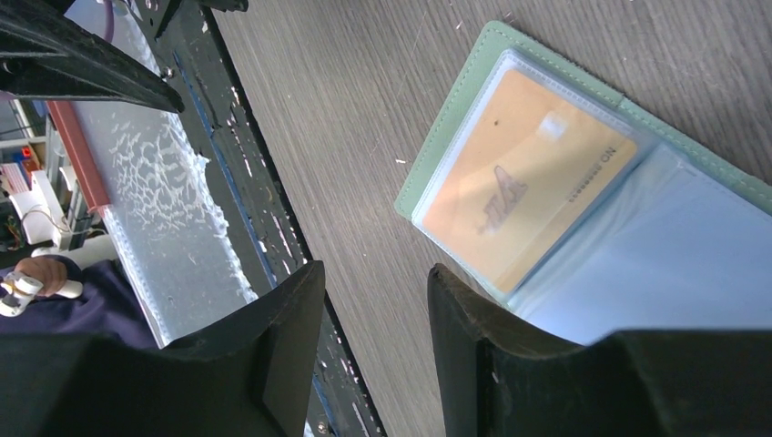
Operator: how wide is the gold credit card, more than 100 mm?
Robot: No
Operator: What is the real-world size of the gold credit card at its longest?
Robot: Best guess, 84 mm.
